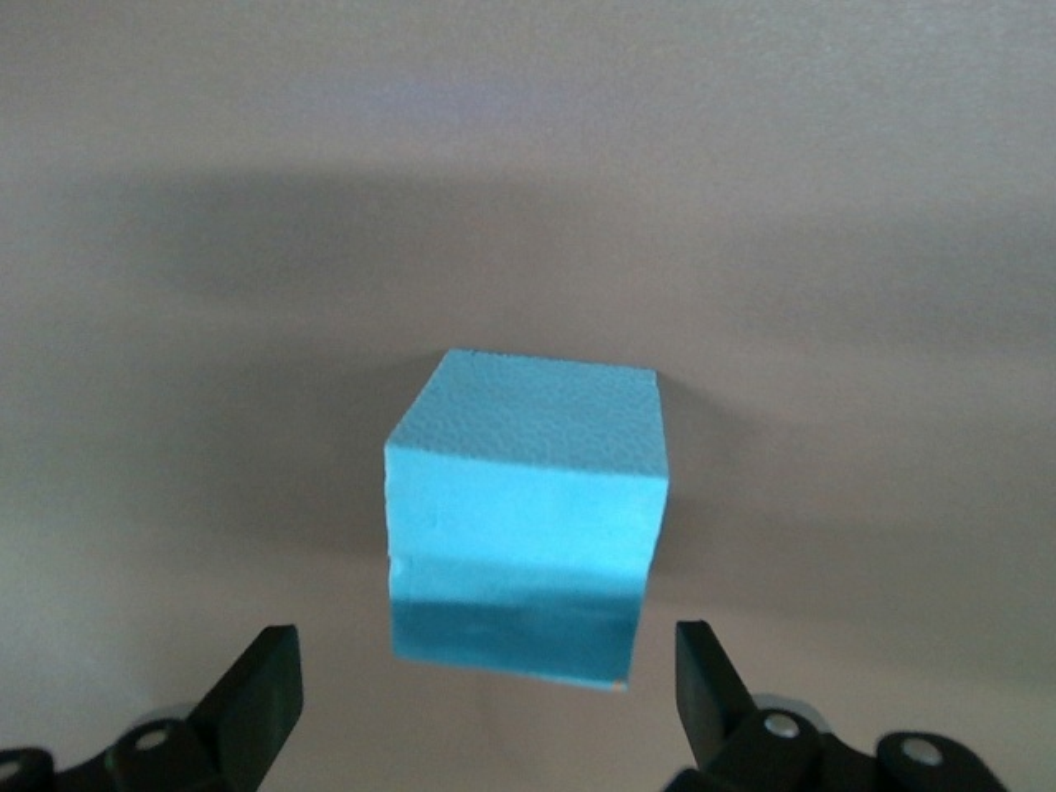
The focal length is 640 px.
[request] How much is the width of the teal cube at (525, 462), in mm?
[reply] 55 millimeters
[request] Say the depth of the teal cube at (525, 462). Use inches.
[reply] 4.9 inches
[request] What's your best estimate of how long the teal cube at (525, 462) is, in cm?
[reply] 7.9 centimeters
